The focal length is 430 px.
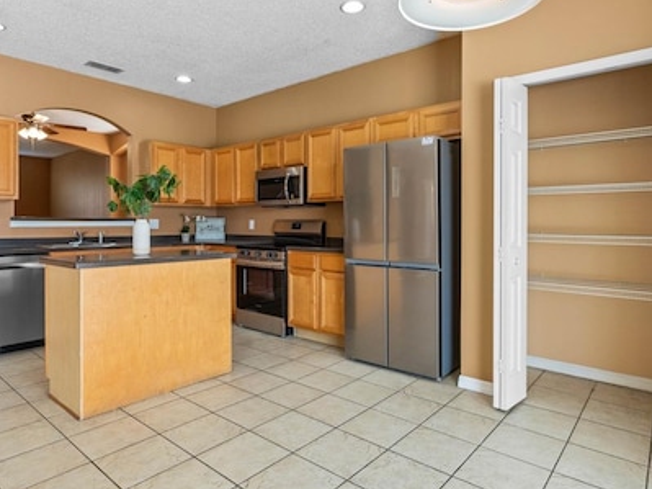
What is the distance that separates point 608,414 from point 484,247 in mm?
1224

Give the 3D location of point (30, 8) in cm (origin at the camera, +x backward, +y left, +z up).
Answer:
(-321, 228, 182)

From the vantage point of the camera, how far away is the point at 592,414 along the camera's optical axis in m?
2.65

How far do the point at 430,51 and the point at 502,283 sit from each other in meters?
2.40

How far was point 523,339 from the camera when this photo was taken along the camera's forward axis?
281 centimetres

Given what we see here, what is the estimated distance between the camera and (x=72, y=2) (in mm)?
3107

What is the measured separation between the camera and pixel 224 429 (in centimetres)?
249

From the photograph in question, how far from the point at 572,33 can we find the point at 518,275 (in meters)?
1.51

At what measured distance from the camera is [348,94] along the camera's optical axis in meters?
4.58

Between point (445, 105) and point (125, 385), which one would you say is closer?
point (125, 385)

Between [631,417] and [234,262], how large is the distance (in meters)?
3.82

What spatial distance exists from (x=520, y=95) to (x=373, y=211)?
1370 millimetres

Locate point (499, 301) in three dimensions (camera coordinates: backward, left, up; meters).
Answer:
(-2.69, -1.08, -0.35)

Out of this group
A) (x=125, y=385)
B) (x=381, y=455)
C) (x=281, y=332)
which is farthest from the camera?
(x=281, y=332)

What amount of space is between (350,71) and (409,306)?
2.68 m

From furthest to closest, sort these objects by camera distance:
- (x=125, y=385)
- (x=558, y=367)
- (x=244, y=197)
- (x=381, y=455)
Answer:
(x=244, y=197)
(x=558, y=367)
(x=125, y=385)
(x=381, y=455)

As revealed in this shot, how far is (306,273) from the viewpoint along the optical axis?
14.0 ft

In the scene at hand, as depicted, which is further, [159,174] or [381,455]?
[159,174]

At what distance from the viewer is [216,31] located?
3622 mm

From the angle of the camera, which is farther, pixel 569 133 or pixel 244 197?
pixel 244 197

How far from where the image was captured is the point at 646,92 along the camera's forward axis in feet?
9.47

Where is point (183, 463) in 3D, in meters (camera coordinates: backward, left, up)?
(-2.15, 0.70, -1.06)

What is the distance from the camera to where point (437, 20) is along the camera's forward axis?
154 cm
